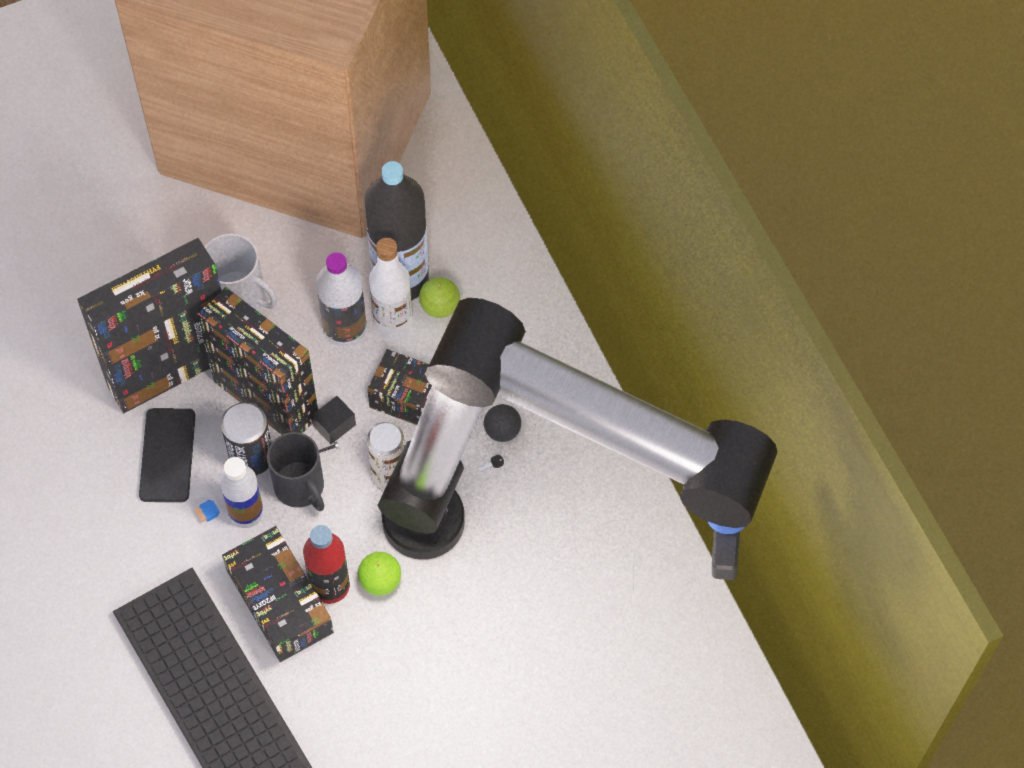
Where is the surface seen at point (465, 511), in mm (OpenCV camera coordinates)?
(-69, 188, 3247)

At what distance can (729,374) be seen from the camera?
3.106m

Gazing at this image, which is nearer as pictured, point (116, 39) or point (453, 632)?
point (453, 632)

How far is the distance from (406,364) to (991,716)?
4.508ft

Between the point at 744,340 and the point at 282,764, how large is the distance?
0.867 metres

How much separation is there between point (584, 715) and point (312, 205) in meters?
0.908

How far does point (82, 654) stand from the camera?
3.143 meters

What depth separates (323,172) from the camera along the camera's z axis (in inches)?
130.67

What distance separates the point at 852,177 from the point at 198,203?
155.2 centimetres

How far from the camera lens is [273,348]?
10.251ft

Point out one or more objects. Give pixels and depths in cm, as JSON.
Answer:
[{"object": "block", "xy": [333, 420], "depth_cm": 327.0}]

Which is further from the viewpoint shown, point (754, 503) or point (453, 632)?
point (453, 632)

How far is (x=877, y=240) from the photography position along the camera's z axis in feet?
14.455

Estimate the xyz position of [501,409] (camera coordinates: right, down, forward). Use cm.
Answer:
(-1.6, 3.8, 326.2)

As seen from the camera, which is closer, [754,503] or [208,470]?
[754,503]

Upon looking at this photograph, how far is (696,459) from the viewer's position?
8.747 feet

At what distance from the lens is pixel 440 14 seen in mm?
3931

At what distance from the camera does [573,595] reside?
3.188 meters
